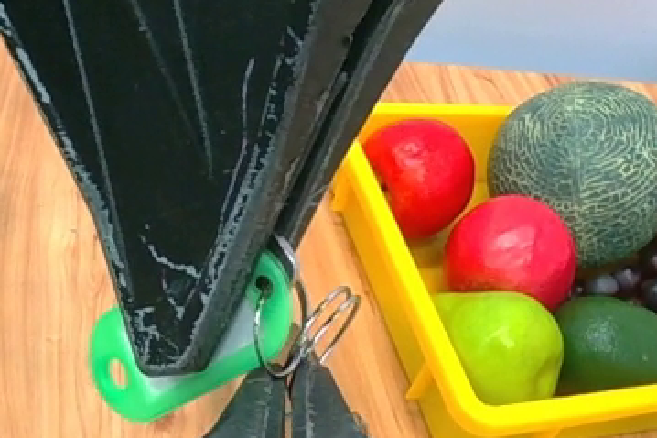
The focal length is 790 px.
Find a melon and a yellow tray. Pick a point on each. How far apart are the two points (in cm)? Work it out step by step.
Melon: pixel (584, 151), depth ~ 46.4 cm
Yellow tray: pixel (476, 429), depth ~ 37.5 cm
Gap in the image plane ~ 17.2 cm
Depth gap = 46.4 - 37.5 = 8.9 cm
Straight-line distance = sqrt(gap in the image plane**2 + depth gap**2) = sqrt(17.2**2 + 8.9**2) = 19.4 cm
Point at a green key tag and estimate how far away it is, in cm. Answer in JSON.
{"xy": [143, 396], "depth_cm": 14.0}
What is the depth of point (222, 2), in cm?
10.9
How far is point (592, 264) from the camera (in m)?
0.498
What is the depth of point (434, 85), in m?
0.671
